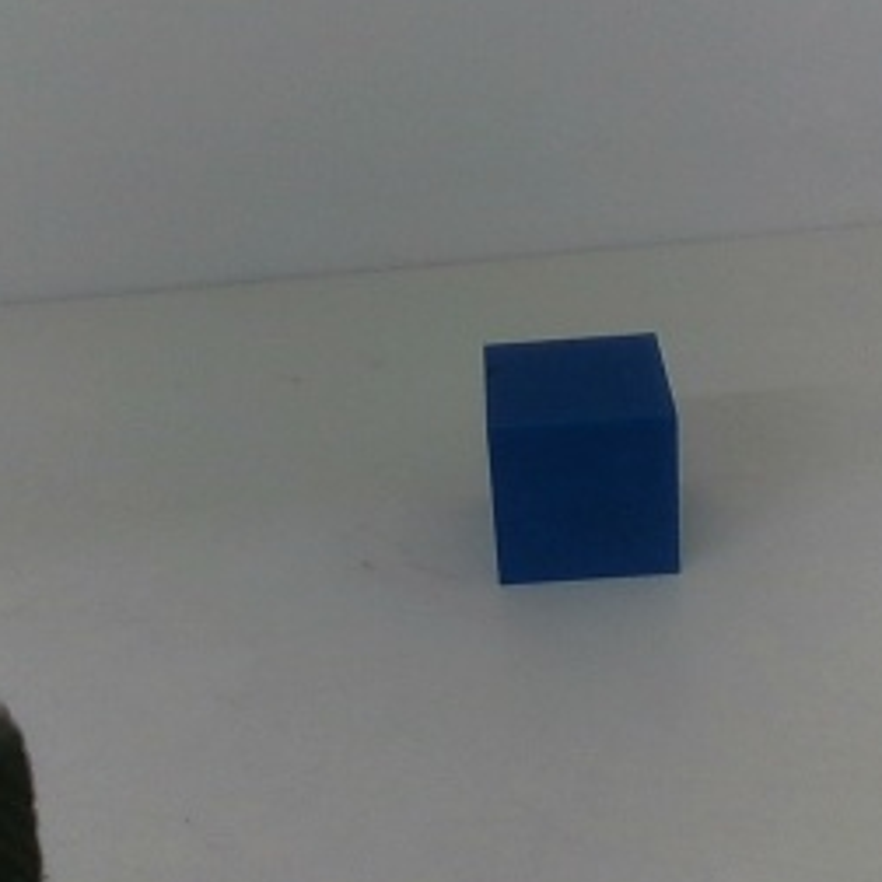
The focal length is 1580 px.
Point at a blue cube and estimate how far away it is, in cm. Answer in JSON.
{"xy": [582, 418], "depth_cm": 42.6}
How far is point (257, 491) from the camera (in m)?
0.509
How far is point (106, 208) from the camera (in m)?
0.654
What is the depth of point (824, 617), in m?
0.423
